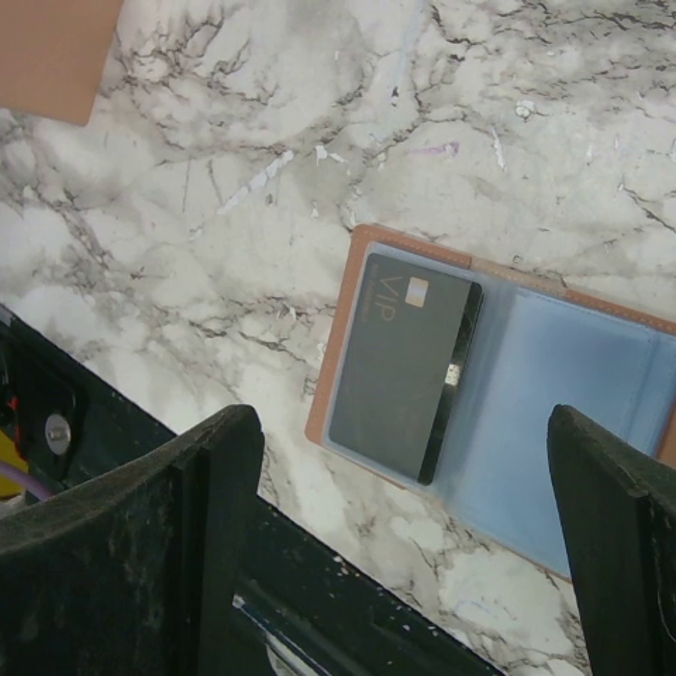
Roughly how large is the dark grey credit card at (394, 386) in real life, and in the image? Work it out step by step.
True size ≈ 8.5 cm
Edges: (374, 460), (428, 269)
Apparent size = √((428 - 374)² + (460 - 269)²) = 198 px
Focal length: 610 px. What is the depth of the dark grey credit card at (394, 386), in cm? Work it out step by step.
Distance = focal length · true size / apparent size = 610 · 8.5 / 198 = 26.2 cm
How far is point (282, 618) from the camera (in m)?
0.317
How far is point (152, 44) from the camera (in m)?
0.343
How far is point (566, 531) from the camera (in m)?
0.129
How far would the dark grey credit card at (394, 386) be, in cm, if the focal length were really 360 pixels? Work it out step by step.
Distance = focal length · true size / apparent size = 360 · 8.5 / 198 = 15.5 cm
